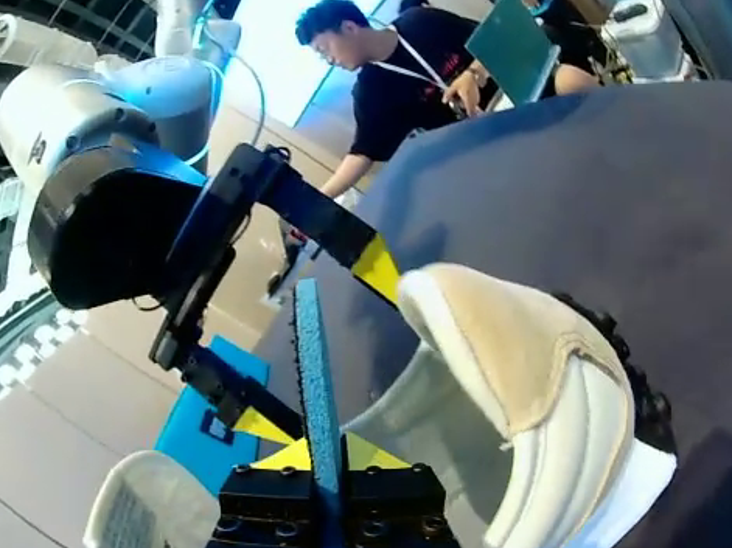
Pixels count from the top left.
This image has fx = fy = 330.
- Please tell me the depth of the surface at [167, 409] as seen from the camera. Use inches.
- I'd say 73.6 in.
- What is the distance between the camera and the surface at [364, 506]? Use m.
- Approximately 0.063 m.
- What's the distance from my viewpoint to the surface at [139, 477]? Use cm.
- Estimated at 8.3 cm.
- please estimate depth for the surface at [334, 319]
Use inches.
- Roughly 19.9 in.
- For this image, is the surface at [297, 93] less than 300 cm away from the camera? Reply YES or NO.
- YES.
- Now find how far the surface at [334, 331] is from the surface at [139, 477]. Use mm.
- It's about 393 mm.
